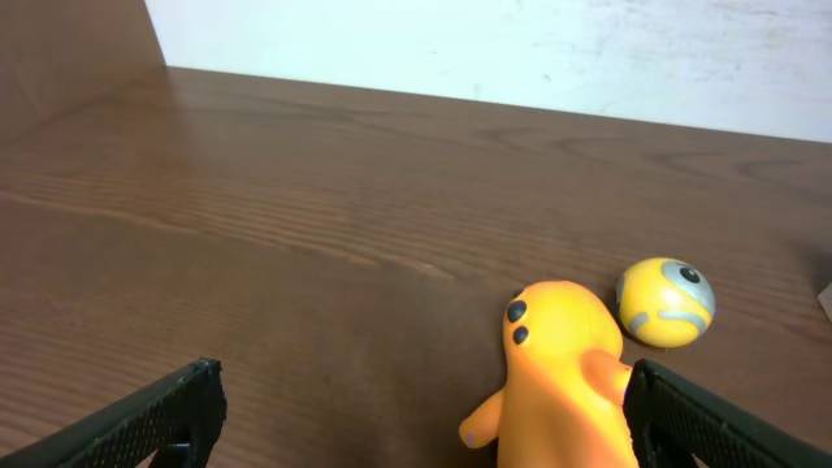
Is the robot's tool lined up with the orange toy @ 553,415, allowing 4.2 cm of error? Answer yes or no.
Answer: no
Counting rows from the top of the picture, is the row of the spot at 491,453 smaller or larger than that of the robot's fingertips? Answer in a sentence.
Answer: The row number is larger for the spot at 491,453.
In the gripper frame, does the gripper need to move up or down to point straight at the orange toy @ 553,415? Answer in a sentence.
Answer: In the gripper frame, pointing straight at the orange toy @ 553,415 requires the gripper to move down.
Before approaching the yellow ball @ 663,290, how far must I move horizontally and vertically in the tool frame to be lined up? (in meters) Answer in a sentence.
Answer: In the gripper's own frame, pointing the fingers straight at the yellow ball @ 663,290 calls for a shift of 0.149 m to the right and 0.070 m down.
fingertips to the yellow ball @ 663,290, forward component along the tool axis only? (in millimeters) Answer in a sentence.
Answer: In the pointing direction, the distance still to close between the jaws and the yellow ball @ 663,290 is 144 mm.
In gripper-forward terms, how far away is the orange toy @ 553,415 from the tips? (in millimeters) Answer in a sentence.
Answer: For the fingertips to be even with the orange toy @ 553,415, the arm must advance 63 mm.
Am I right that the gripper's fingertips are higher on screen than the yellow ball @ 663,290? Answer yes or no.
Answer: No.
